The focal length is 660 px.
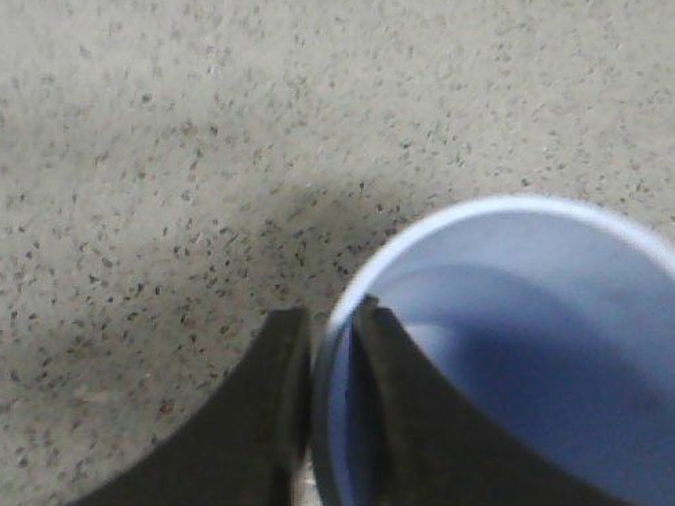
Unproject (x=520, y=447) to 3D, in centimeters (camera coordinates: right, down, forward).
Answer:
(2.0, 2.2, 7.7)

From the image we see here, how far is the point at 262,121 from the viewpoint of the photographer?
0.751 feet

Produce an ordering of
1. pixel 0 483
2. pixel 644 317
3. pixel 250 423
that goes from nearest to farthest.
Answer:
pixel 250 423 < pixel 644 317 < pixel 0 483

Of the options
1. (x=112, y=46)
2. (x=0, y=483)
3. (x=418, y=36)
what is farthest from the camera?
(x=418, y=36)

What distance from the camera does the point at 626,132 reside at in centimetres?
26.7

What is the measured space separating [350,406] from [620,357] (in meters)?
0.075

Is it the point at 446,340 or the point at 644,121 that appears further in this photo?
the point at 644,121

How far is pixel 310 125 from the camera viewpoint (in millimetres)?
233

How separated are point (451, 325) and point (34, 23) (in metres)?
0.167

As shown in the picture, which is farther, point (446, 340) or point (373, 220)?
point (373, 220)

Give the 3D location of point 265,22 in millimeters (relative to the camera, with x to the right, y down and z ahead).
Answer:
(-27, -85, 236)

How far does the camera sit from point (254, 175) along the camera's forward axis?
225 mm

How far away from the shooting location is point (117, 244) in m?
0.209

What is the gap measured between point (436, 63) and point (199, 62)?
0.091 meters

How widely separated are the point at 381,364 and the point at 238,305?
0.124 m

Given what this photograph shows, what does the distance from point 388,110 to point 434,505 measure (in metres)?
0.193

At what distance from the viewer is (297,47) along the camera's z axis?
0.237 metres

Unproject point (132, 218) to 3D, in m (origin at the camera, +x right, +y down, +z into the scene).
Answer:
(-0.066, -0.011, 0.212)

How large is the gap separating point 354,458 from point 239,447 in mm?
37

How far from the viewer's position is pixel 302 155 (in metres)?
0.230

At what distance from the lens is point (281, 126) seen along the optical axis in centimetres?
23.0

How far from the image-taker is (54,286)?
0.665 feet

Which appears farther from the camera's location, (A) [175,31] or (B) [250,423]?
(A) [175,31]
